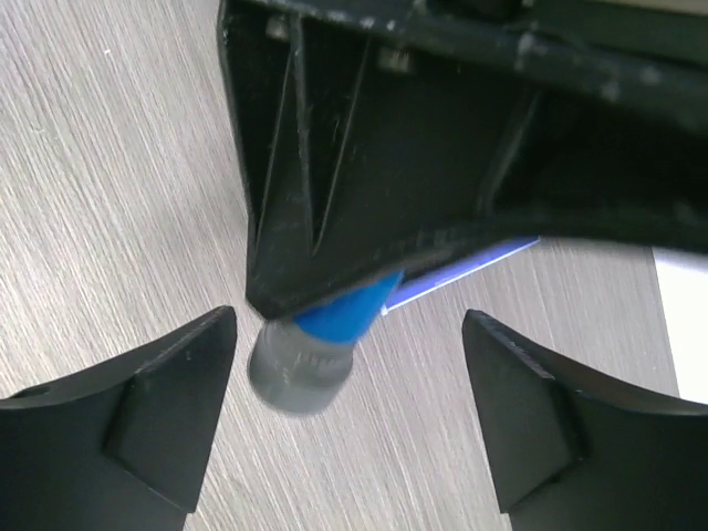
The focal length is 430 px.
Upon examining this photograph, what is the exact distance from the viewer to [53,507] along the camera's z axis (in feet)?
0.21

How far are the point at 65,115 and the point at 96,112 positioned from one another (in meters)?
0.02

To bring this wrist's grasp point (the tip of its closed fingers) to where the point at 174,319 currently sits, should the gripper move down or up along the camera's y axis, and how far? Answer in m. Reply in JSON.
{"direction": "down", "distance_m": 0.022}

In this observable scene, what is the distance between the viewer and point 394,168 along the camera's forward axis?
7.3 centimetres

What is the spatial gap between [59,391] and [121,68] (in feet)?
0.98

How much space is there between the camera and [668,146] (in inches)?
1.78

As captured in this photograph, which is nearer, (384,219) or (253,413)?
(384,219)

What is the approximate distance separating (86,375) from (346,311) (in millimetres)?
61

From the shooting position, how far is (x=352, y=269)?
0.09m

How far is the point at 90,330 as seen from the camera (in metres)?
0.30

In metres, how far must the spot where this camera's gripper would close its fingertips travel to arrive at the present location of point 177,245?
0.22

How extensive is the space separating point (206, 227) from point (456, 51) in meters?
0.30

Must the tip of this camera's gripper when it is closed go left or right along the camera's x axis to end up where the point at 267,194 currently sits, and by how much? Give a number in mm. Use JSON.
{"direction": "left", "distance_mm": 18}

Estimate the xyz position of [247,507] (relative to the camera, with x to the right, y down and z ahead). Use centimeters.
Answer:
(-8.8, 19.7, 35.0)

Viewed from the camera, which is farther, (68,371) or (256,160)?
(68,371)

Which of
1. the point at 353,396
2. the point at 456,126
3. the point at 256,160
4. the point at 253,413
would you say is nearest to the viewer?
the point at 456,126

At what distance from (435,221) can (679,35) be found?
1.40 inches

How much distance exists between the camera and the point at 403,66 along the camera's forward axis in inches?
2.66

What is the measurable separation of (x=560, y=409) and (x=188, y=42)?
0.34 metres

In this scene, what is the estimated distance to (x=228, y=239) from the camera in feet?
1.10

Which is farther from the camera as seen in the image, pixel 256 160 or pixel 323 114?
pixel 256 160

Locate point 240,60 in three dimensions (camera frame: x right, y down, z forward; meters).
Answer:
(-0.023, -0.041, 0.086)

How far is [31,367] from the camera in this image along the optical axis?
0.29 m

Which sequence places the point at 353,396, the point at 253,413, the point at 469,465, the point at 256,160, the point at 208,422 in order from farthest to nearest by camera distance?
the point at 469,465
the point at 353,396
the point at 253,413
the point at 208,422
the point at 256,160

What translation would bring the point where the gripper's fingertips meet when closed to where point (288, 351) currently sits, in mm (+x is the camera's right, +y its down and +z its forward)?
(-17, 7, -24)

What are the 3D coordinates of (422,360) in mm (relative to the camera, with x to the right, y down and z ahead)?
(63, 90, 413)

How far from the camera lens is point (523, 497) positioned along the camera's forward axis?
0.10 meters
